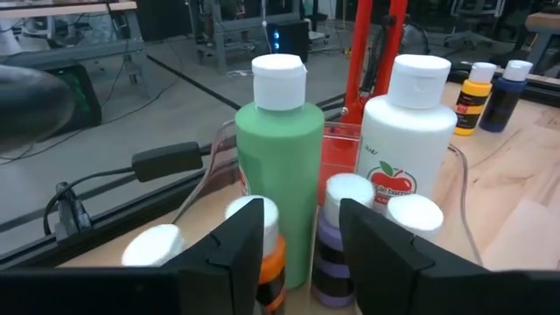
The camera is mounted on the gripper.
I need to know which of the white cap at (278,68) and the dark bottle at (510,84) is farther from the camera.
The dark bottle
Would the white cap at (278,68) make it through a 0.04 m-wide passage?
Yes
